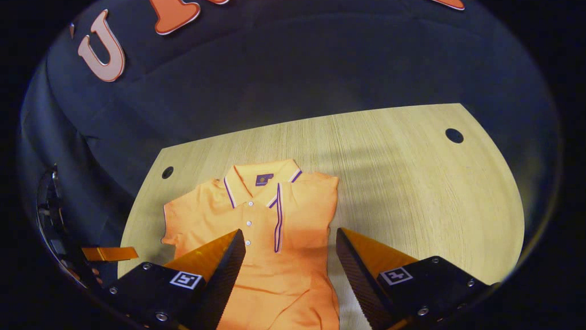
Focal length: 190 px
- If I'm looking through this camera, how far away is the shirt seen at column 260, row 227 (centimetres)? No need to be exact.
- about 31 centimetres
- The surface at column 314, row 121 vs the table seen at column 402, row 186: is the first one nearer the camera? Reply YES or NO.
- NO
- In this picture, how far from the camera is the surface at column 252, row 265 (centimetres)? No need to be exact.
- about 26 centimetres
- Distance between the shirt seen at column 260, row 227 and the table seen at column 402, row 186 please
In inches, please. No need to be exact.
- about 11 inches
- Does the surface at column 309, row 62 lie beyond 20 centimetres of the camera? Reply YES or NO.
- YES
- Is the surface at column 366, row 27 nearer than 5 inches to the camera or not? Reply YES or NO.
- NO
